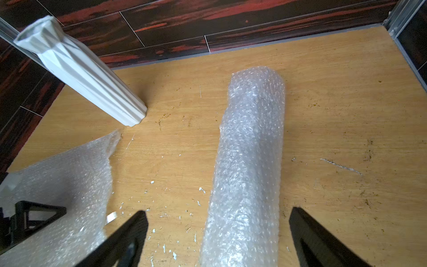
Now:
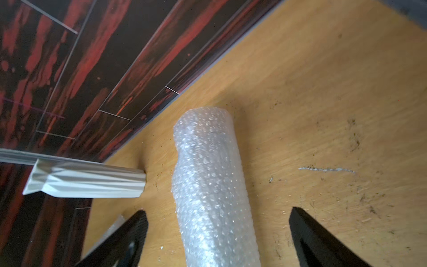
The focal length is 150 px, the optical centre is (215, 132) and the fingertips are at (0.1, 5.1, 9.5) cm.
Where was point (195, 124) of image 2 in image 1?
[267, 80]
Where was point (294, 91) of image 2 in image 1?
[333, 102]
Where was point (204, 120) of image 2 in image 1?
[274, 82]
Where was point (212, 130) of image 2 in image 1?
[276, 94]
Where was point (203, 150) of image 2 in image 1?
[268, 106]
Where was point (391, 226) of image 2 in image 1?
[376, 215]
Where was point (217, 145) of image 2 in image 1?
[278, 108]
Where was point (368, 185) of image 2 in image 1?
[369, 186]
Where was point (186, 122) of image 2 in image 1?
[258, 75]
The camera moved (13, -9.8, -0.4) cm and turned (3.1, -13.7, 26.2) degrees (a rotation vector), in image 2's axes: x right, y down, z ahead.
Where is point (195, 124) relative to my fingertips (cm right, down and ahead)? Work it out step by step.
Match in image 1: (267, 80)
Lens distortion: small
Without the rotation = (267, 80) rotated by (-3.1, 13.7, -26.2) degrees = (278, 57)
Disparity in x = 278 - 195 = 83 px
Pixels from centre = 278 - 215 = 63 px
Depth = (focal length * move right - pixels from centre * move ahead) / disparity = (150 * 13 - 63 * (-0.4)) / 83 = (1950 - (-25.2)) / 83 = 1975.2 / 83 = 23.8 cm
Right of the camera = (x - centre x) * depth / focal length = (195 - 215) * 23.8 / 150 = -3.2 cm
Down from the camera = (y - centre y) * depth / focal length = (124 - 132) * 23.8 / 150 = -1.3 cm
Offset = (right, down, depth) - fingertips = (-3.2, -1.3, 23.8) - (0.1, 5.1, 9.5) = (-3.3, -6.4, 14.3) cm
Between the fingers? no
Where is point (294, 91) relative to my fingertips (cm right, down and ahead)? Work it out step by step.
Match in image 1: (333, 102)
Lens distortion: small
Without the rotation = (333, 102) rotated by (-3.1, 13.7, -26.2) degrees = (368, 35)
Disparity in x = 368 - 294 = 74 px
Pixels from centre = 368 - 215 = 153 px
Depth = (focal length * move right - pixels from centre * move ahead) / disparity = (150 * 13 - 153 * (-0.4)) / 74 = (1950 - (-61.2)) / 74 = 2011.2 / 74 = 27.2 cm
Right of the camera: about 14.5 cm
Down from the camera: about -7.0 cm
Offset = (right, down, depth) - fingertips = (14.5, -7.0, 27.2) - (0.1, 5.1, 9.5) = (14.4, -12.1, 17.7) cm
Between the fingers? no
